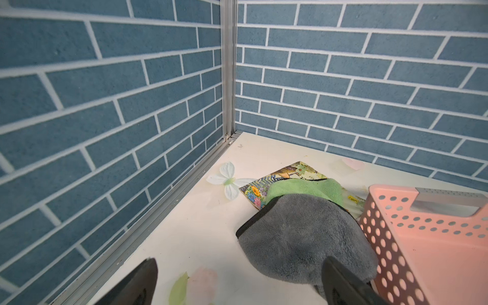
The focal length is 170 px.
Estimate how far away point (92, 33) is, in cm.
21.1
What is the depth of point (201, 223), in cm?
28.9
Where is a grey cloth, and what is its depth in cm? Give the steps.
Pixel: (298, 237)
Edges: (263, 274), (355, 220)
Size in the image = √((355 - 263)² + (274 - 220)²) = 107 px
True size ≈ 14.1 cm
Distance = focal length × true size / size in the image = 170 × 14.1 / 107 = 22.4 cm
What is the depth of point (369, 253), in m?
0.203
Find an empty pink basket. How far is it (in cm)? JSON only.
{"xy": [432, 253], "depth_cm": 25.9}
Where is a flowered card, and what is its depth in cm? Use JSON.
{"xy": [290, 171], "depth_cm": 40.0}
